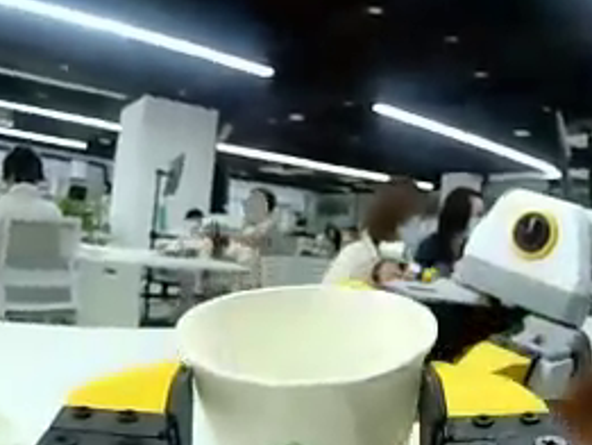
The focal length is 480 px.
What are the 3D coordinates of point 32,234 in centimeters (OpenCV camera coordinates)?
(-131.9, 10.3, 216.8)

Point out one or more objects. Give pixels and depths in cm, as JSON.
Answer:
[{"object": "cream paper cup", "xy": [305, 423], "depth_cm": 10.4}]

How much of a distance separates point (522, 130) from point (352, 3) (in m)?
3.179

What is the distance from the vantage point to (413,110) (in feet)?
16.413

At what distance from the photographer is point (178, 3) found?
3.220 m

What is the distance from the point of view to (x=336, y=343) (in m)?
0.153

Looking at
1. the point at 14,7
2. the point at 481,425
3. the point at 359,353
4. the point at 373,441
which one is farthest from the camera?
the point at 14,7

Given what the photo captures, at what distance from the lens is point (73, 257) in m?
2.373

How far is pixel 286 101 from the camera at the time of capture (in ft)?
16.822

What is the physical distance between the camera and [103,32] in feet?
12.652

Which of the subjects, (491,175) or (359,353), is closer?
(359,353)

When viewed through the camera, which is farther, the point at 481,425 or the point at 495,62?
the point at 495,62

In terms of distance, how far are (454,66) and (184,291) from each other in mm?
3021

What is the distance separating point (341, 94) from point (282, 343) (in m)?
4.885

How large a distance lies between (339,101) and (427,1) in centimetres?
212.5

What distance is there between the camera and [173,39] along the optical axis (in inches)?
146.89

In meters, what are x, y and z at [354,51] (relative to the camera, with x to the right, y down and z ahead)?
(0.491, -1.423, 3.823)

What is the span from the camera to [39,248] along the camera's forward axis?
2.212 metres
